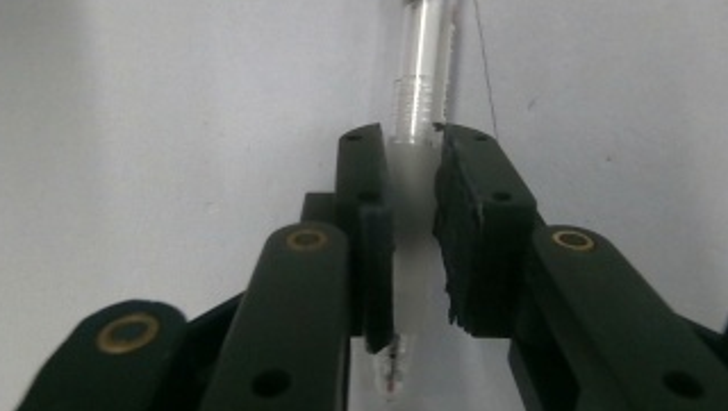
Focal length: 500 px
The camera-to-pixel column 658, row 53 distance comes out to 10.6 cm.
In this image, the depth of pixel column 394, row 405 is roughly 10.9 cm.
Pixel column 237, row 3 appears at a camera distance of 11.5 cm.
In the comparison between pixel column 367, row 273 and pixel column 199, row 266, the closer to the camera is pixel column 367, row 273.
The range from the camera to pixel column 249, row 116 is 11.4 cm.
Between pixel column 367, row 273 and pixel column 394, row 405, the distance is 4.4 cm.
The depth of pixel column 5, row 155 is 11.9 cm.
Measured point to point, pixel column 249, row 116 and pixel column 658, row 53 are 9.2 cm apart.
